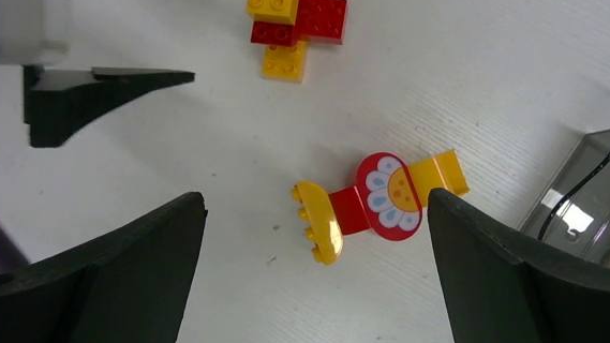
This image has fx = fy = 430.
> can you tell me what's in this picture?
a black gripper is over a light tabletop with red and yellow toy bricks, including one with a flower on it, and part of a grey bin at the right edge.
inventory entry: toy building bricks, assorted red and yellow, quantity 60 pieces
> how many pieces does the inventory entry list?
60 pieces
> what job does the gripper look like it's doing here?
handling toy building bricks
> Determine whether the grey box @ x=601, y=184 is within 70 cm of the end-effector fingertips. True or false?
True
